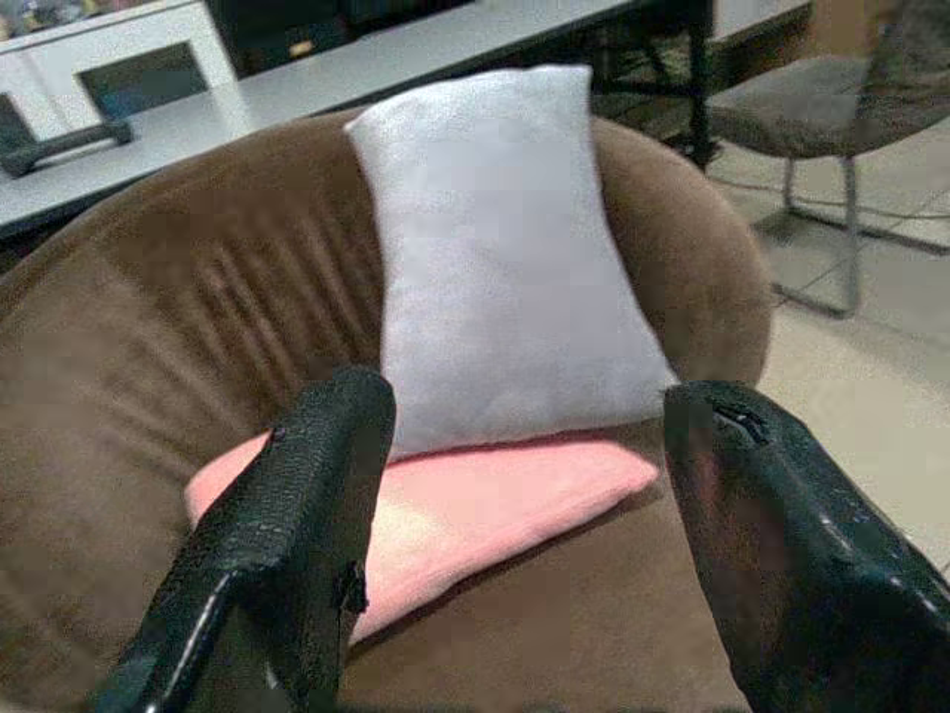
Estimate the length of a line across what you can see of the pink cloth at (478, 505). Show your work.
True size ≈ 10.0 cm
Opposite edges: (451, 453), (505, 557)
Size in pixels = √((505 − 451)² + (557 − 453)²) = 117 px
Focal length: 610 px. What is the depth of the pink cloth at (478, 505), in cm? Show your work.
Depth = focal length × true size ÷ size in pixels = 610 × 10.0 ÷ 117 = 52.1 cm
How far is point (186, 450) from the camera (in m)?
0.66
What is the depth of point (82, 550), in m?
0.54
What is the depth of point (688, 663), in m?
0.48
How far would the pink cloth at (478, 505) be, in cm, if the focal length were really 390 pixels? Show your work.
Depth = focal length × true size ÷ size in pixels = 390 × 10.0 ÷ 117 = 33.3 cm
